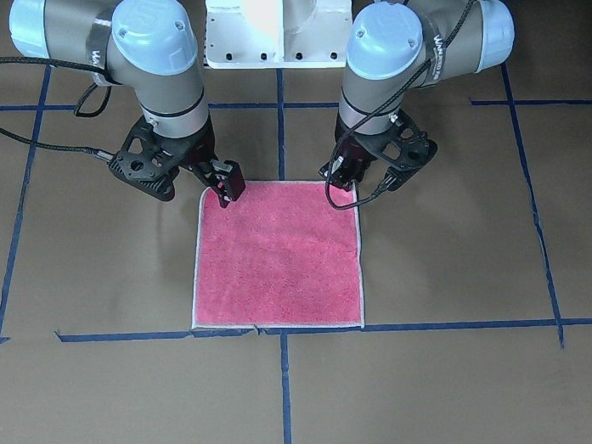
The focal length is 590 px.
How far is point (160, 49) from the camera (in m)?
0.569
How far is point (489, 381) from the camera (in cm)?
81.6
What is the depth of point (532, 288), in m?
0.881
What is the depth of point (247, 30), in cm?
103.7
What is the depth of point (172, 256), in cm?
87.4
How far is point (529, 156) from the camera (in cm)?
97.3
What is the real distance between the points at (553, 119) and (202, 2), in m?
0.658
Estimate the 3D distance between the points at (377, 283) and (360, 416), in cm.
19.3
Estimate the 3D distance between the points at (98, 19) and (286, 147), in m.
0.410
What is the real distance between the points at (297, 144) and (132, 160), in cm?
34.0
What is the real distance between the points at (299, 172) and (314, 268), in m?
0.170
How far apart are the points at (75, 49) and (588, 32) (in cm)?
91.1
